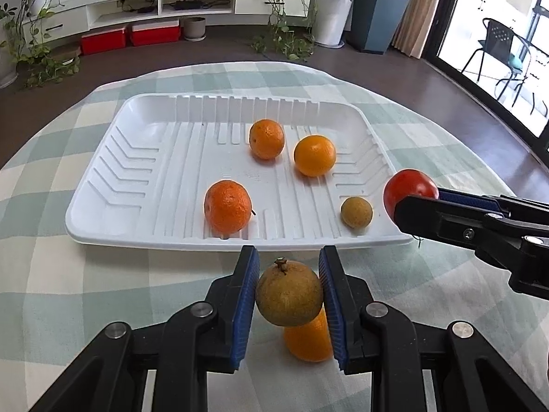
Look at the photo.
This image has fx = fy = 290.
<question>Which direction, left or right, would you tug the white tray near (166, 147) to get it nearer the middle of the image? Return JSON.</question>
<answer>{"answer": "right"}</answer>
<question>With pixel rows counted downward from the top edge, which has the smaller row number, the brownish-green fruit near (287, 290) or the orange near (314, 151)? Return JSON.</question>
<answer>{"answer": "the orange"}</answer>
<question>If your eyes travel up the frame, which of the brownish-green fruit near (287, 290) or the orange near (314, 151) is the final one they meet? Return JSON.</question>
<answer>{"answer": "the orange"}</answer>
